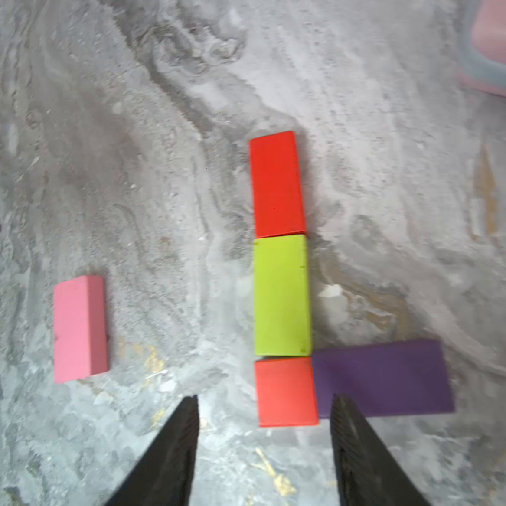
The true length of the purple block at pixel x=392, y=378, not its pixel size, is 60 mm.
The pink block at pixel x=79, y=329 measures 32 mm across.
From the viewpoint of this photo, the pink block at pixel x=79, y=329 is 186 mm away.
